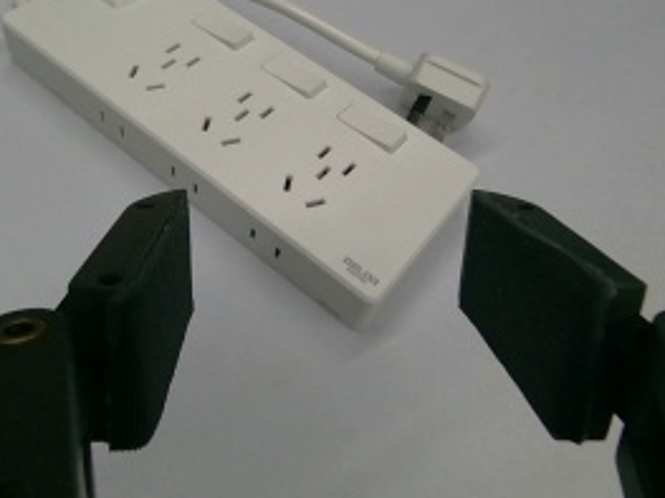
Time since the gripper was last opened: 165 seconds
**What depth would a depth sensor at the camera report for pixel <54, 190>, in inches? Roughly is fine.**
9 inches

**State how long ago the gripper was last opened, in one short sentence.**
The gripper was last opened 165 seconds ago.

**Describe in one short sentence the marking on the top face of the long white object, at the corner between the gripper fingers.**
There is small grey printed lettering near the corner.

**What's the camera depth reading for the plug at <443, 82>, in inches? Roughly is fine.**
10 inches

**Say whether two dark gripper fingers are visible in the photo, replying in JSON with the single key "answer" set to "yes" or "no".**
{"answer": "yes"}

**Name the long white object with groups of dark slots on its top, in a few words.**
A power strip

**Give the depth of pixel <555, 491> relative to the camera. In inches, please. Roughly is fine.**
8 inches

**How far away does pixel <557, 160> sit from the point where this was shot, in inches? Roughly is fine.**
11 inches

